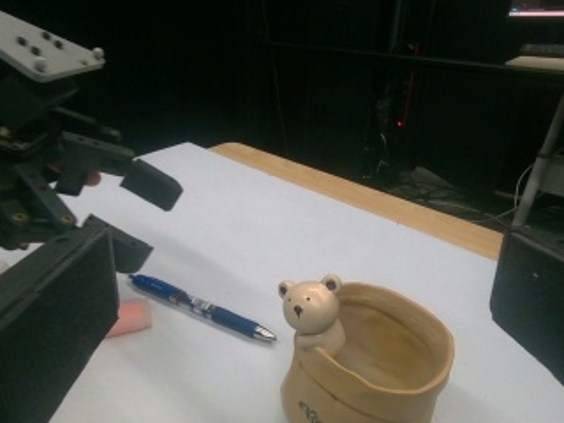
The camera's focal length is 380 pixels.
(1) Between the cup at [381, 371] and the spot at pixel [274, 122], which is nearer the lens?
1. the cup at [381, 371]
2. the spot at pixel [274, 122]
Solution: 1
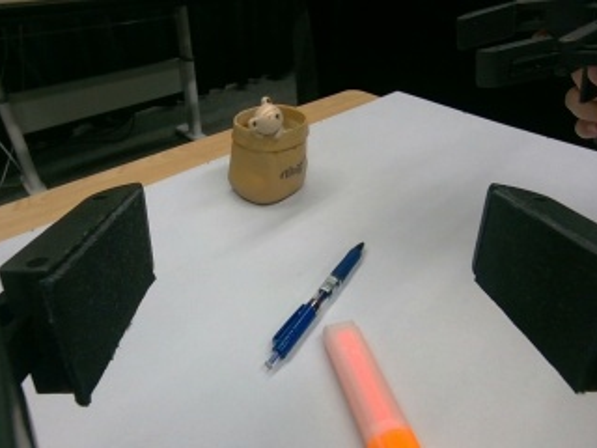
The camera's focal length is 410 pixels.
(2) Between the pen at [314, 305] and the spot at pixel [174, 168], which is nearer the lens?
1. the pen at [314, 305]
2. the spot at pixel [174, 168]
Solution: 1
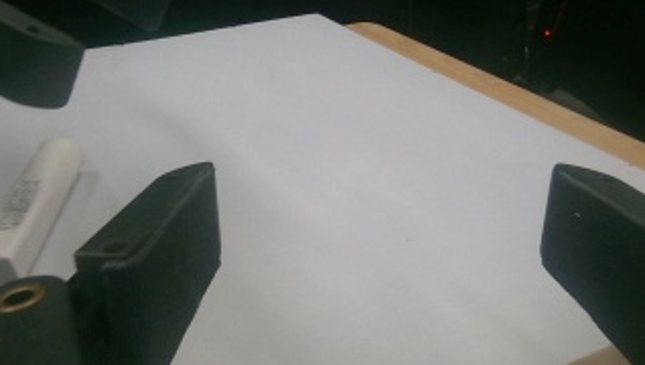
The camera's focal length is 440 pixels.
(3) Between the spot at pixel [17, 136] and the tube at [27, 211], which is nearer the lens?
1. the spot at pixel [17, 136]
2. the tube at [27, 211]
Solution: 2
